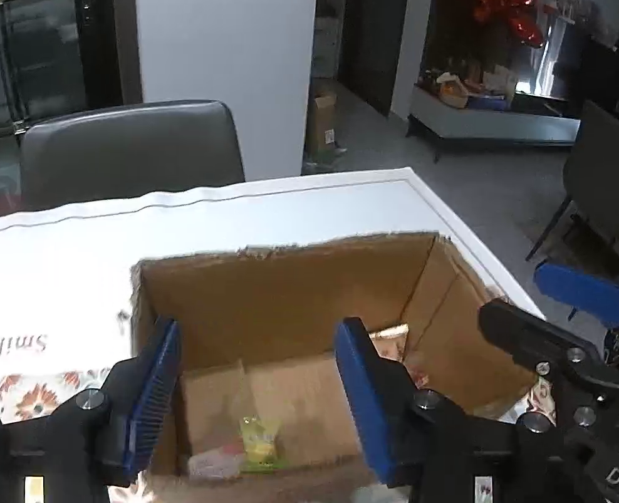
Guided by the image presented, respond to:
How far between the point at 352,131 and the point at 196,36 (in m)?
1.597

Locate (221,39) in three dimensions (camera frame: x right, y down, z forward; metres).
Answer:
(-0.269, -0.684, 1.086)

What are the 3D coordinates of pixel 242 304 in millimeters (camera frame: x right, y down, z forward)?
(-49, 40, 284)

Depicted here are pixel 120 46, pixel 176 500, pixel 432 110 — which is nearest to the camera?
pixel 176 500

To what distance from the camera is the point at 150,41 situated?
3.283 ft

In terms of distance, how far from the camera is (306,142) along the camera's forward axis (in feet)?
5.011

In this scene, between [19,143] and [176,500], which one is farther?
[19,143]

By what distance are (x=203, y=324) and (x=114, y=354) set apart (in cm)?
13.1

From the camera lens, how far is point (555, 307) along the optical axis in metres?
1.447

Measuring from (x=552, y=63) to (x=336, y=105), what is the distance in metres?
1.978

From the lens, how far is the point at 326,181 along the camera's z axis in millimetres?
620

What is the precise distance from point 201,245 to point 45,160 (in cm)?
30.7

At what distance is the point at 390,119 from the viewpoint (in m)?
2.745

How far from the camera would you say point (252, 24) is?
1084 mm

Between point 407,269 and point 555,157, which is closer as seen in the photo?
point 407,269

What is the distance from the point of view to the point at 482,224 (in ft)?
6.126

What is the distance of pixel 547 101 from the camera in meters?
2.542
